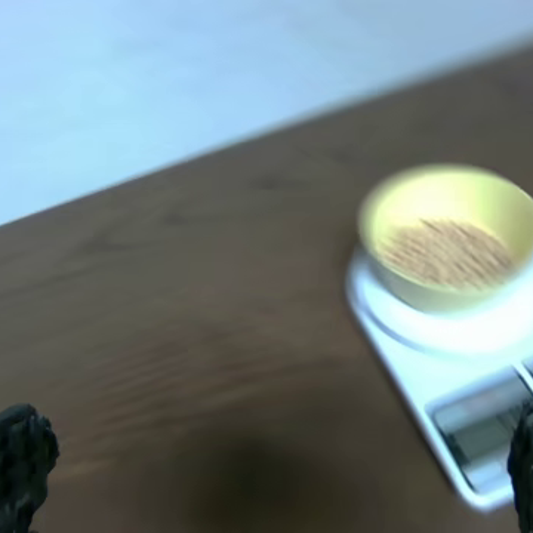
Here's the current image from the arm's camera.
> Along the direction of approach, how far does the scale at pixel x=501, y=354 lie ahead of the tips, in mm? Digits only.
191
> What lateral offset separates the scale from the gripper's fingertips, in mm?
144 right
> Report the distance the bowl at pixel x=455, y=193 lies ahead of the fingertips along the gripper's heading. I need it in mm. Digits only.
284
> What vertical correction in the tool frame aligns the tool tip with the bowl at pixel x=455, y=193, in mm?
38 down
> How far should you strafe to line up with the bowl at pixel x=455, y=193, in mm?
129 right
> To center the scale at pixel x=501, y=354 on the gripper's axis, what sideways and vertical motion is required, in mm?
144 right, 121 down
